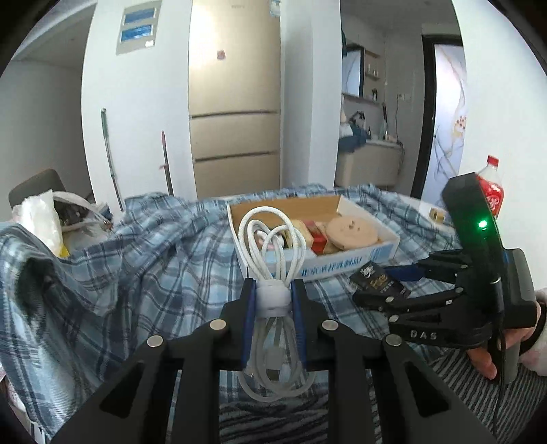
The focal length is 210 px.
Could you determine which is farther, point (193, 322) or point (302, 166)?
point (302, 166)

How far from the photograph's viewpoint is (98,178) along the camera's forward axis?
3.947 ft

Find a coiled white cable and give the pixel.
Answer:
(272, 246)

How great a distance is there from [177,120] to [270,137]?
29.99 inches

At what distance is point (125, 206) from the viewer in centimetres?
38.9

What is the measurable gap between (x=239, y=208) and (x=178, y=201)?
184 millimetres

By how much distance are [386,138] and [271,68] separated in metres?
1.392

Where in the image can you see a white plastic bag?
(38, 215)

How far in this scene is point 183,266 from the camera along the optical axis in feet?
0.837

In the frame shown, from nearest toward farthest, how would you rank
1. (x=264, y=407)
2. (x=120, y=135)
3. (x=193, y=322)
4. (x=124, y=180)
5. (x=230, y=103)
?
(x=264, y=407)
(x=193, y=322)
(x=230, y=103)
(x=120, y=135)
(x=124, y=180)

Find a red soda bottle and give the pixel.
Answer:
(492, 191)

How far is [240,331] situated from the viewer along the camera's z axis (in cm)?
7.6

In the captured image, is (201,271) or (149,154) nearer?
(201,271)

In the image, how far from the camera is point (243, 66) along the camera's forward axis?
869 mm

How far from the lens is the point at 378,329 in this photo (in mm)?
190

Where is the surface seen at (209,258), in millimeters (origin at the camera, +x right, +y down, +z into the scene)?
(-94, 41, 297)

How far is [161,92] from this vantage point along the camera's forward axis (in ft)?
3.693

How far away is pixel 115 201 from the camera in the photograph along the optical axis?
134.8cm

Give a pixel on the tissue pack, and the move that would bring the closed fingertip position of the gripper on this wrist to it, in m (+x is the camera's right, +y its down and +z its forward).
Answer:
[376,280], offset (0.110, 0.019, 0.070)

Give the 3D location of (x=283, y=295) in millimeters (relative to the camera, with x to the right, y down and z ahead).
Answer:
(6, 35, 110)

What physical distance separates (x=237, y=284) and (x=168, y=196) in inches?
12.30

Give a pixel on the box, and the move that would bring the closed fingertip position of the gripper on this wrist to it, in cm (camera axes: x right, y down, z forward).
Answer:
(352, 263), offset (10.7, 1.0, 13.7)
